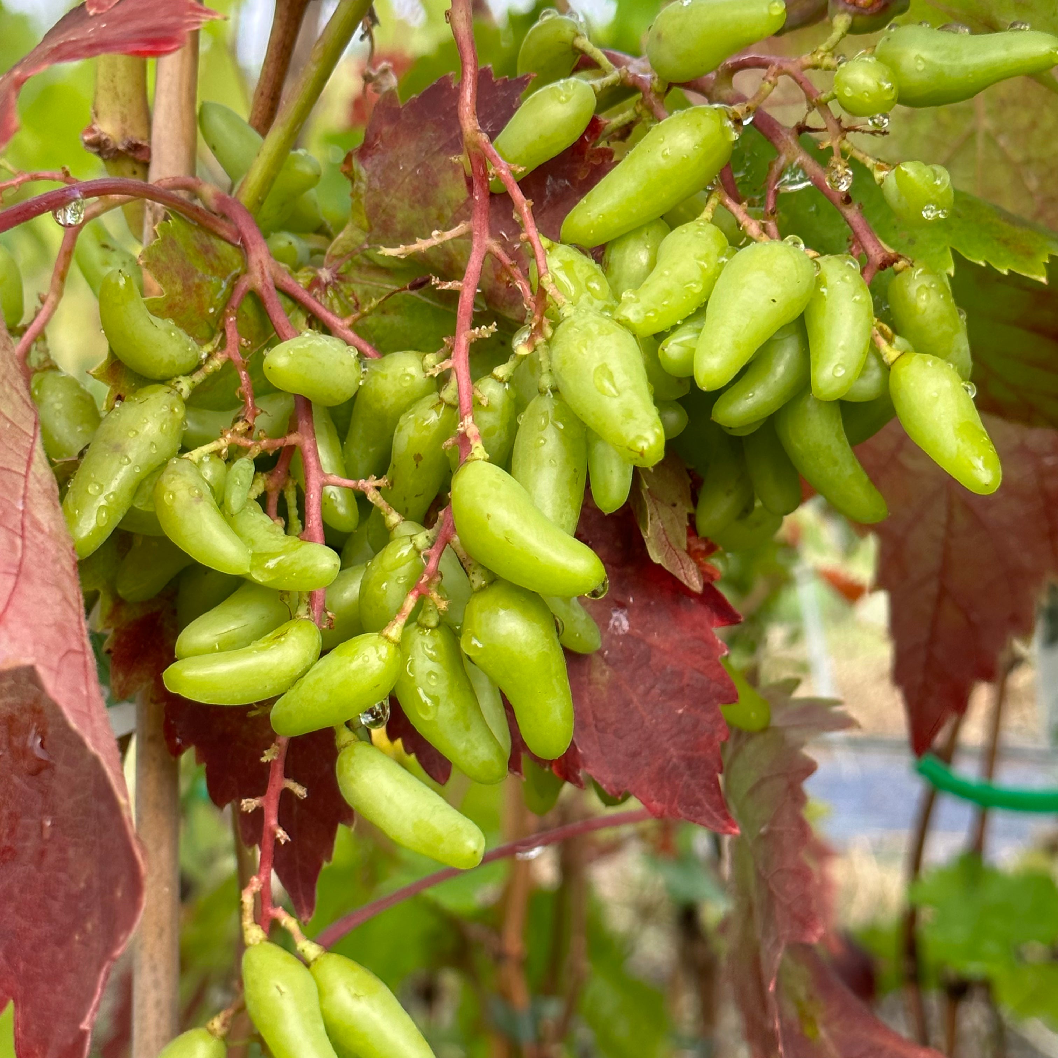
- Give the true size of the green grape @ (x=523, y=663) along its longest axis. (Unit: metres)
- 0.027 m end to end.
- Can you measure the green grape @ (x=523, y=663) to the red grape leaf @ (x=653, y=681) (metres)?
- Around 0.054 m, point to point.
